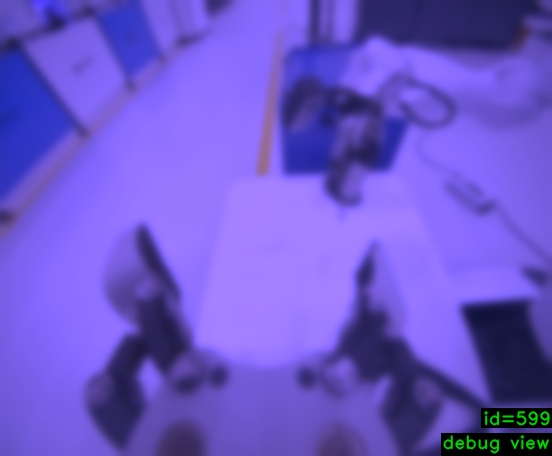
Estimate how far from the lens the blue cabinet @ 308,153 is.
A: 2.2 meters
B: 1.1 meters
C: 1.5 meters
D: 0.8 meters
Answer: D
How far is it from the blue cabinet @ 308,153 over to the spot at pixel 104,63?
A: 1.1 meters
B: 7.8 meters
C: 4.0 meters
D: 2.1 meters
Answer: C
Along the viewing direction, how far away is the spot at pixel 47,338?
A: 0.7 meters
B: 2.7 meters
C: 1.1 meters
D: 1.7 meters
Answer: C
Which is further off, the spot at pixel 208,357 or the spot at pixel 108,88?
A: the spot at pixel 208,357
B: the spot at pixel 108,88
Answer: B
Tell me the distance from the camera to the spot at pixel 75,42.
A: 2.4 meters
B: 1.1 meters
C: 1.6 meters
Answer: A
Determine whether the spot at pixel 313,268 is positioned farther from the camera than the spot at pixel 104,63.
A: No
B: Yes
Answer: A
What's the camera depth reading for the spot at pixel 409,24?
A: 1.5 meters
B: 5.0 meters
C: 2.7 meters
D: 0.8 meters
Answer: C
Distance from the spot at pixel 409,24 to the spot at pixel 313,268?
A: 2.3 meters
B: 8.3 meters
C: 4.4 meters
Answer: C
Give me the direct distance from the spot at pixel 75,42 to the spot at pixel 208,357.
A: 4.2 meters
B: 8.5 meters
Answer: A
